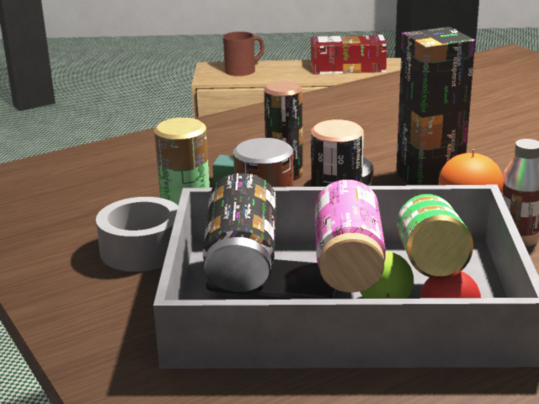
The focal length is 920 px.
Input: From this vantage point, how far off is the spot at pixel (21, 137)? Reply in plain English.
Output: I'd say 3172mm.
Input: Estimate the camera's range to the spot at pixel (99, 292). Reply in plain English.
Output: Maybe 1050mm.
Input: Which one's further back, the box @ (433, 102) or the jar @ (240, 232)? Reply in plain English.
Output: Looks like the box.
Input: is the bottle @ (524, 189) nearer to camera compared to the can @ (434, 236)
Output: No.
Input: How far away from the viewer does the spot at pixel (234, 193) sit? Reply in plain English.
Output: It's about 1020mm away.
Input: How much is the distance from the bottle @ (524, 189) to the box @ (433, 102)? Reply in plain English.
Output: That's roughly 189mm.
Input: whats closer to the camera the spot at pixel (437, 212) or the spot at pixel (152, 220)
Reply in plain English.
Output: The spot at pixel (437, 212) is closest.
